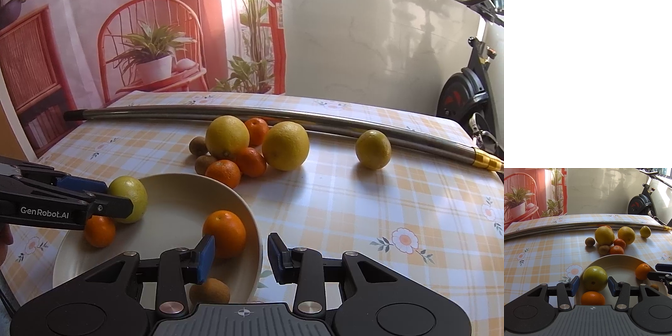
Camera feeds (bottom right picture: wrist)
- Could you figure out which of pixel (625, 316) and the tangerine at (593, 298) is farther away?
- The tangerine at (593, 298)
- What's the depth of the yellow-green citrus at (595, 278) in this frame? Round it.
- 14 cm
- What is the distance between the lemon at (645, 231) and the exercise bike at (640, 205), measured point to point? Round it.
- 103 cm
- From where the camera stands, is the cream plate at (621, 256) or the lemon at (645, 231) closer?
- The cream plate
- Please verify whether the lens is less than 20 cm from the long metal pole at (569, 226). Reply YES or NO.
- NO
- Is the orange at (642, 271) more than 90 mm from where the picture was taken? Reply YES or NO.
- YES
